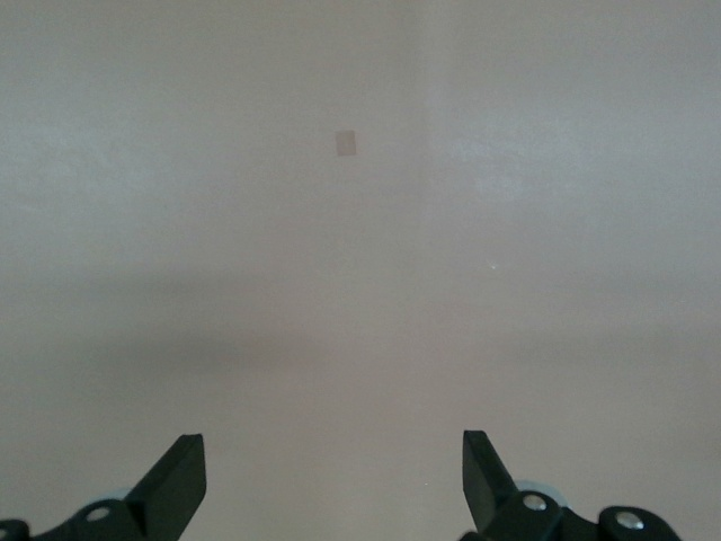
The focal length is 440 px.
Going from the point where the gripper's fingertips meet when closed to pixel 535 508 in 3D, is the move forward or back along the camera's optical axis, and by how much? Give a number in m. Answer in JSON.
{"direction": "back", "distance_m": 0.059}

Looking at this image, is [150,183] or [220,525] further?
[220,525]

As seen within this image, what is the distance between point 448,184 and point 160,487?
49.1cm

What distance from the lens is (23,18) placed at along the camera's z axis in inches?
19.69

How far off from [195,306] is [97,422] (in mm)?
211

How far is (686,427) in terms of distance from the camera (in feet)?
2.01

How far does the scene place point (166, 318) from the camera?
0.56 meters

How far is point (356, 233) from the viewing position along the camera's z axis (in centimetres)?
55.3

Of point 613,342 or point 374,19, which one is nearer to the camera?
point 374,19

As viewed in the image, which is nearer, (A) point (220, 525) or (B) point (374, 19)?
(B) point (374, 19)

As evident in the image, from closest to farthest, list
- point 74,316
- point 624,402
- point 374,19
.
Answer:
point 374,19
point 74,316
point 624,402

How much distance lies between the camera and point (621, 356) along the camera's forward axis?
59.2cm

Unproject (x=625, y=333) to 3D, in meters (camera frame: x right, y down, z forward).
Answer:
(0.355, 0.078, 0.587)

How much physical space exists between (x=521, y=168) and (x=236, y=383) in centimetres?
46.2

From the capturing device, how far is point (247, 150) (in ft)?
1.75

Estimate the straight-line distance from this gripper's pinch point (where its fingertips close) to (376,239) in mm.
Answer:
406

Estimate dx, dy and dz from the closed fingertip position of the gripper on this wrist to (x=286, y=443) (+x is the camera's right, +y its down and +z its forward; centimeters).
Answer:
(-9.5, 16.7, 42.9)

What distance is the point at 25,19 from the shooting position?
50.0 centimetres

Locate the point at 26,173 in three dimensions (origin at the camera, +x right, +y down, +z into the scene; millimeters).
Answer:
(-410, -124, 526)

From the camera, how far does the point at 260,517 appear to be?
0.61 m

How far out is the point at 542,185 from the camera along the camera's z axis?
1.813 feet

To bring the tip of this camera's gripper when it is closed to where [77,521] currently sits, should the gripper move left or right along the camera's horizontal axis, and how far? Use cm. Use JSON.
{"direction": "left", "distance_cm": 5.5}

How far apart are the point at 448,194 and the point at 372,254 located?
12.2 centimetres

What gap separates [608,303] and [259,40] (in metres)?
0.56

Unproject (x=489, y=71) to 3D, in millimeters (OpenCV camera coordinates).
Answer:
(153, -248, 529)

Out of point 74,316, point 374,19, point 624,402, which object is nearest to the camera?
point 374,19

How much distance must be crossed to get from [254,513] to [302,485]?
0.08 metres
